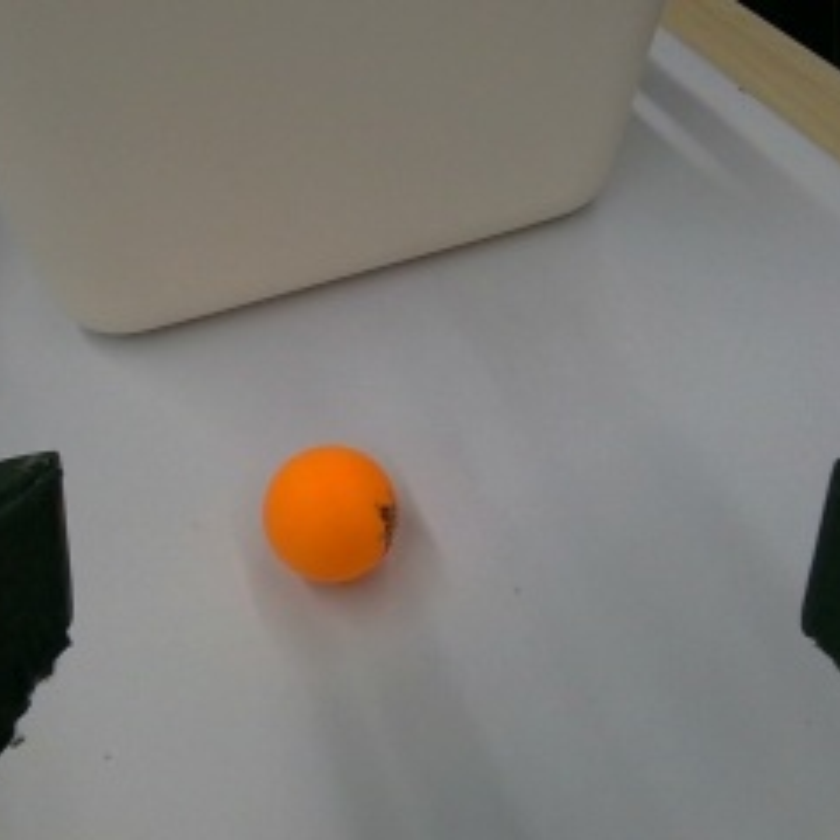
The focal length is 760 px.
For a two-finger grasp, how wide is the ball at pixel 327,512, in centimeters? A rough figure will do. Digits only.
=> 4
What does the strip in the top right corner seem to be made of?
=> It seems to be made of light-coloured wood.
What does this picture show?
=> A small orange ball with a dark mark sits on a pale surface near a beige object with rounded corners, with dark gripper fingers at the left and right edges.
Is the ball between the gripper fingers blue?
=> No, it's orange.
